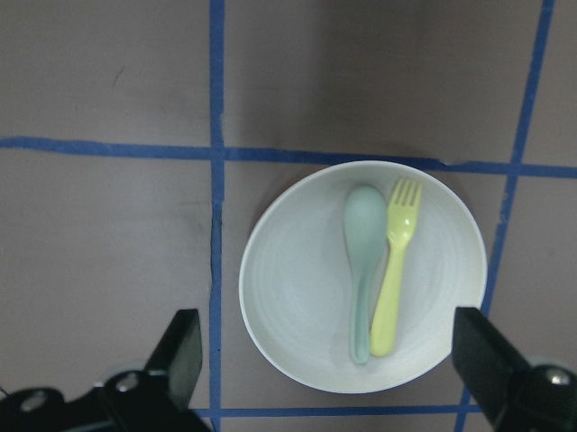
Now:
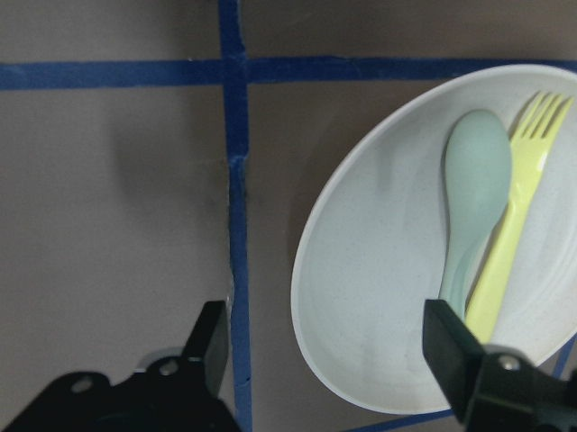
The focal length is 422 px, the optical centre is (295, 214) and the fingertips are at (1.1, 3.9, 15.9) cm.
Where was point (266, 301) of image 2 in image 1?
[232, 295]
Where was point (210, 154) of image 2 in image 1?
[202, 198]
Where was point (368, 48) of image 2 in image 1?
[294, 145]
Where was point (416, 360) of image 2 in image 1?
[337, 355]
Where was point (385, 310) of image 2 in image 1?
[312, 314]
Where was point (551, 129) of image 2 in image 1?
[414, 201]
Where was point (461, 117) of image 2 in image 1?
[355, 188]
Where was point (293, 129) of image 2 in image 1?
[250, 187]
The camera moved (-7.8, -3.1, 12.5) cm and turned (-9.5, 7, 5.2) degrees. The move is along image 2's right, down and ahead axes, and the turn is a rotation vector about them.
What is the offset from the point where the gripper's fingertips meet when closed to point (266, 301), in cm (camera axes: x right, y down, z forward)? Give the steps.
Same point in image 1: (232, 295)
Lens distortion: small
With the camera's turn undone = (232, 295) rotated by (9.5, -7, -5.2) degrees = (184, 233)
Parallax in x = 184 - 266 = -82 px
Pixels from centre = 184 - 295 = -111 px
Depth = (focal length * move right - pixels from centre * move ahead) / parallax = (422 * (-7.8) - (-111) * 12.5) / (-82) = (-3291.6 - (-1387.5)) / (-82) = -1904.1 / (-82) = 23.2 cm
Right of the camera = (x - centre x) * depth / focal length = (266 - 295) * 23.2 / 422 = -1.6 cm
Down from the camera = (y - centre y) * depth / focal length = (301 - 214) * 23.2 / 422 = 4.8 cm
From the fingertips = (right, down, depth) - fingertips = (-1.6, 4.8, 23.2) - (1.1, 3.9, 15.9) = (-2.7, 0.9, 7.3) cm
Would closing now pinch that exact spot? no
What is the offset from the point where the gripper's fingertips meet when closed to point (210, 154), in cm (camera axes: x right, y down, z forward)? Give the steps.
Same point in image 1: (202, 198)
Lens distortion: small
With the camera's turn undone = (202, 198) rotated by (9.5, -7, -5.2) degrees = (139, 136)
Parallax in x = 139 - 210 = -71 px
Pixels from centre = 139 - 295 = -156 px
Depth = (focal length * move right - pixels from centre * move ahead) / parallax = (422 * (-7.8) - (-156) * 12.5) / (-71) = (-3291.6 - (-1950)) / (-71) = -1341.6 / (-71) = 18.9 cm
Right of the camera = (x - centre x) * depth / focal length = (210 - 295) * 18.9 / 422 = -3.8 cm
Down from the camera = (y - centre y) * depth / focal length = (154 - 214) * 18.9 / 422 = -2.7 cm
From the fingertips = (right, down, depth) - fingertips = (-3.8, -2.7, 18.9) - (1.1, 3.9, 15.9) = (-4.9, -6.6, 3.0) cm
Would closing now pinch that exact spot? no
